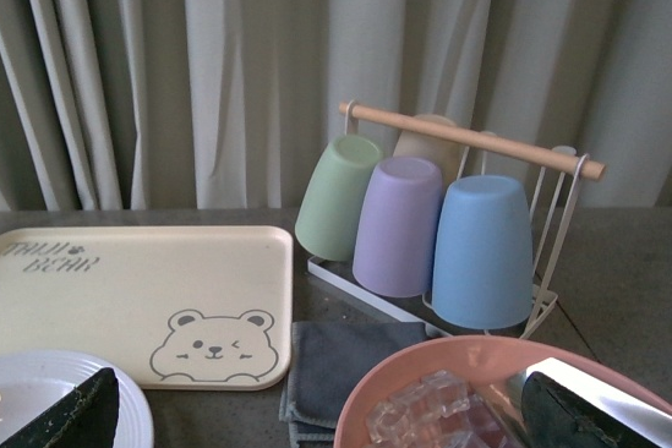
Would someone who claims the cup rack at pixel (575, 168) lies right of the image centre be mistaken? no
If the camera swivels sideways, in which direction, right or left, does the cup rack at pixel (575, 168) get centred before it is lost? right
